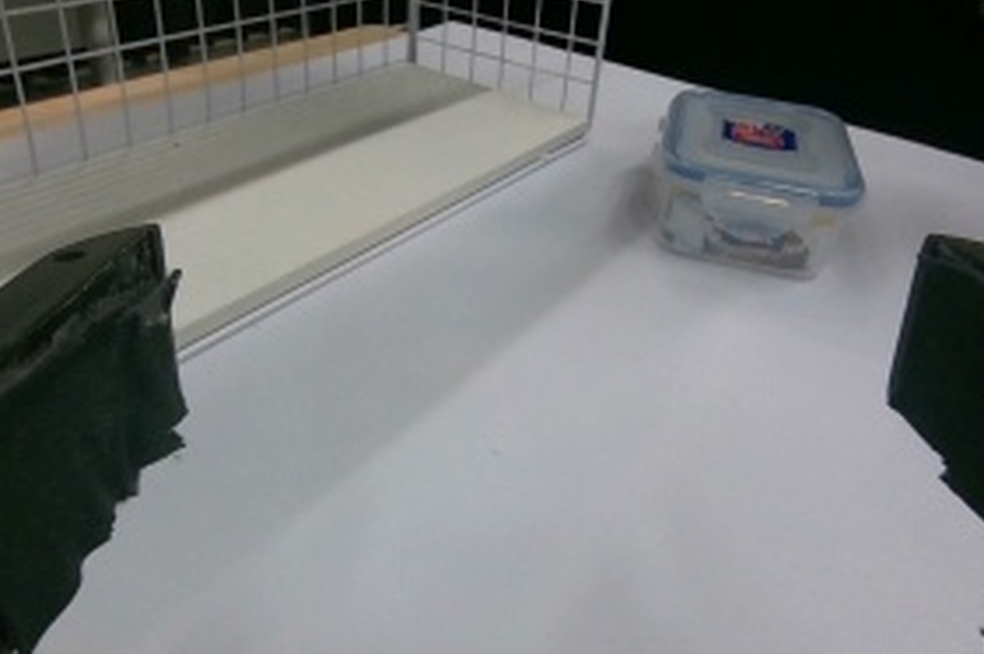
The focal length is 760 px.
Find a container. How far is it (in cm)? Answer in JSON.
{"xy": [751, 180], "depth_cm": 34.8}
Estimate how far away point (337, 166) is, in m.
0.41
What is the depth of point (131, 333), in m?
0.08
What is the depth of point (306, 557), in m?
0.22
